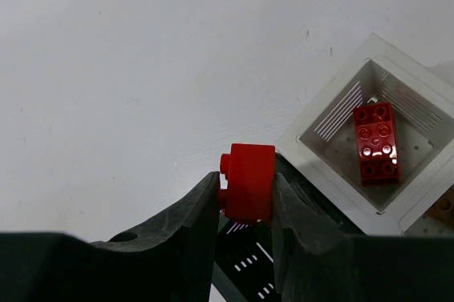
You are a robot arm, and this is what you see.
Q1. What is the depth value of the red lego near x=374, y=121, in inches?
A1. around 10.6 inches

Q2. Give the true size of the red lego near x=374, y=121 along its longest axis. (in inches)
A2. around 2.7 inches

